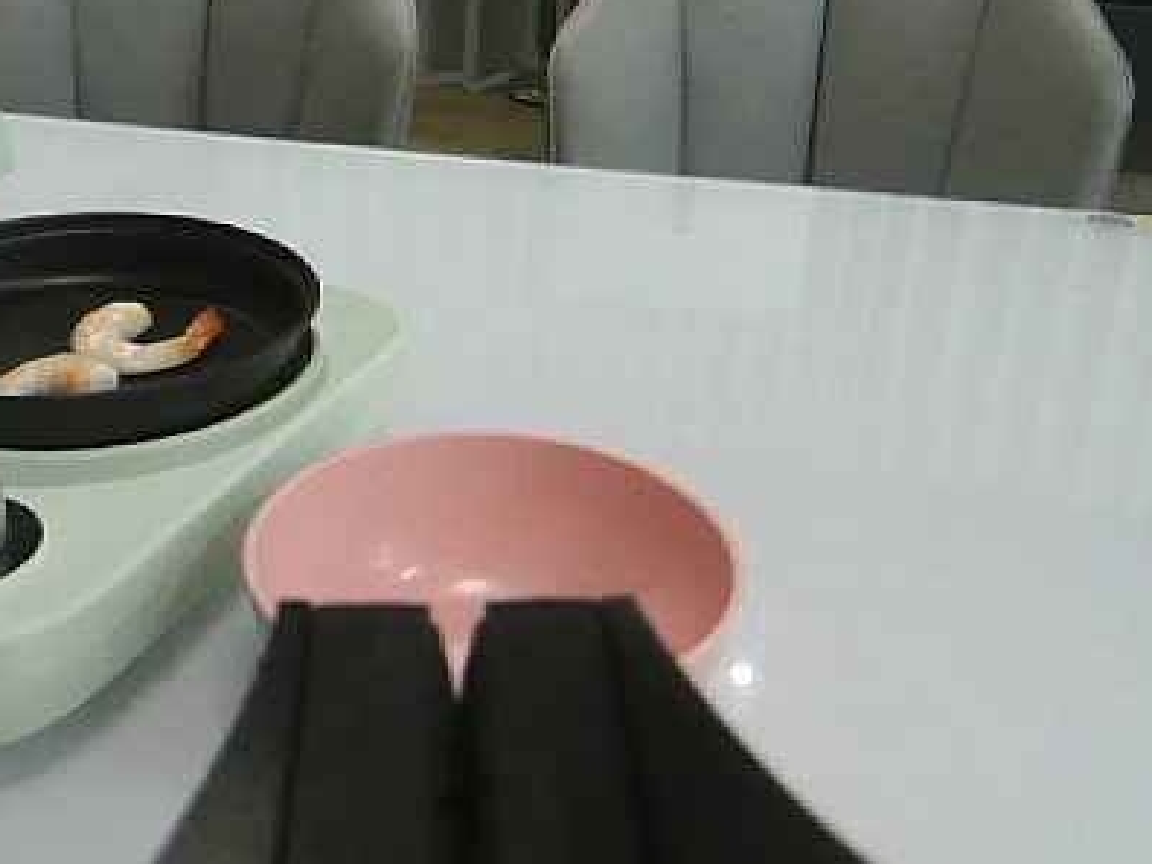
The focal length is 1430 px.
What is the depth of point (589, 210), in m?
0.829
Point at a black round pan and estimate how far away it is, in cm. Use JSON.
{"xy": [65, 321], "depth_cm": 51.9}
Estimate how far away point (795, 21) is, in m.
1.264
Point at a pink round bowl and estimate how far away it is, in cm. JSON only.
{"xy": [498, 545], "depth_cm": 41.9}
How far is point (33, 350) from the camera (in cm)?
49.4
